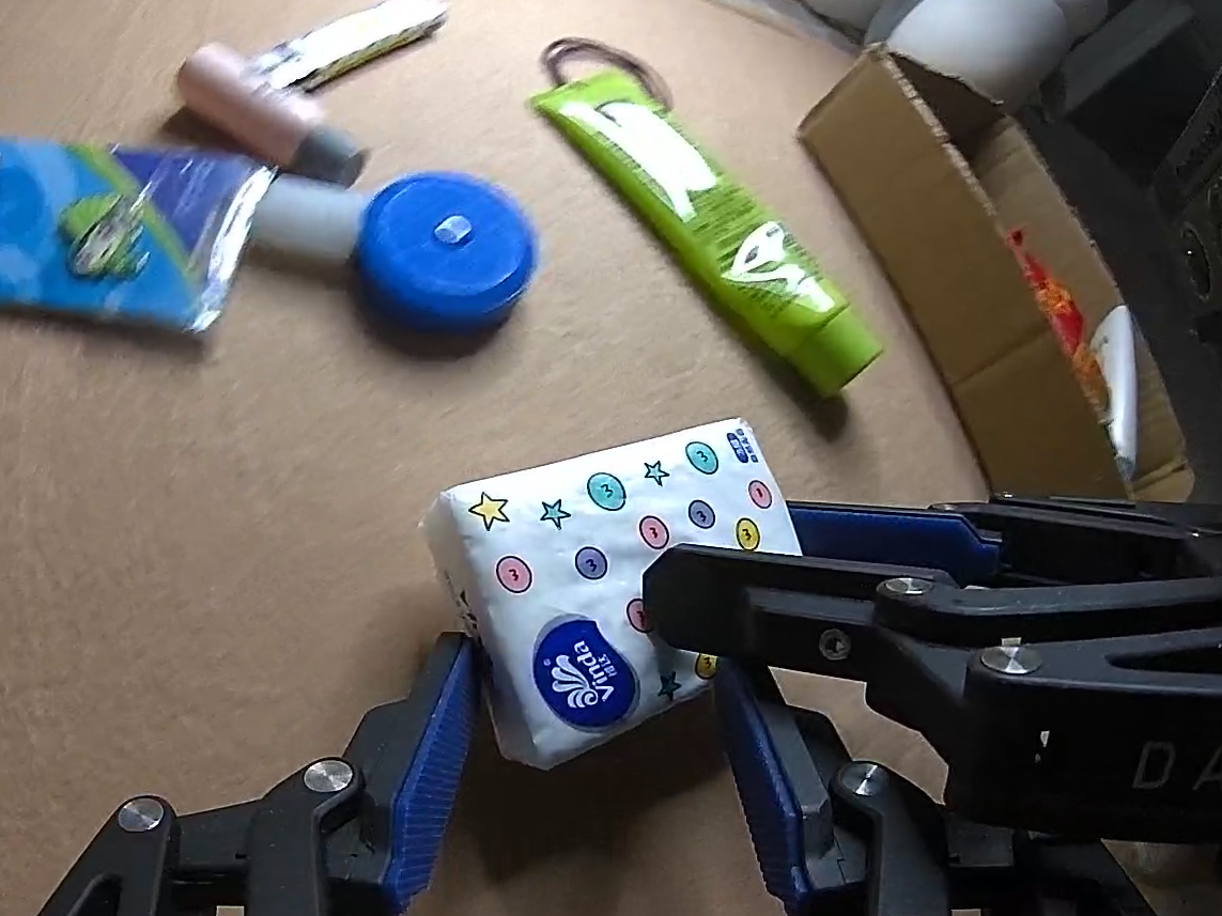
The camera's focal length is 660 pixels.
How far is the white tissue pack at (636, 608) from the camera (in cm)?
12.5
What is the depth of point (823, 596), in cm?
9.8
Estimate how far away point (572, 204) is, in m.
0.205
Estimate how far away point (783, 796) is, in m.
0.074
